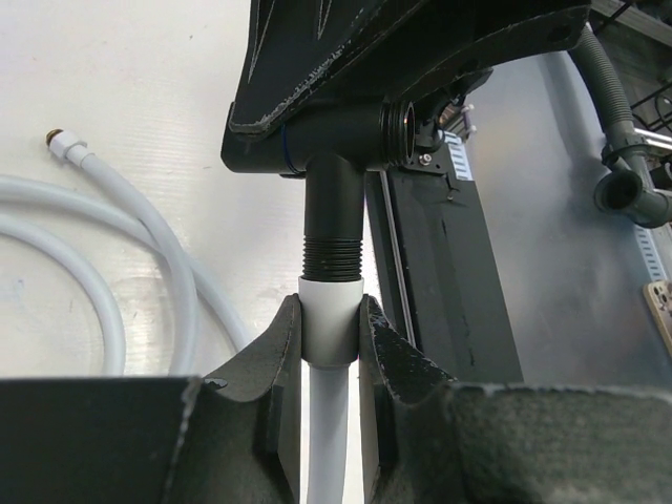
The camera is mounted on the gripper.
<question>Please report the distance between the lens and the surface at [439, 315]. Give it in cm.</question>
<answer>44.2 centimetres</answer>
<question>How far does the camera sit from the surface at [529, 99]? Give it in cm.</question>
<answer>67.7 centimetres</answer>
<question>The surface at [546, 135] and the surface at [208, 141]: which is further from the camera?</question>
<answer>The surface at [546, 135]</answer>
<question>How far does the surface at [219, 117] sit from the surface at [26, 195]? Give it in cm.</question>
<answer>18.3 centimetres</answer>
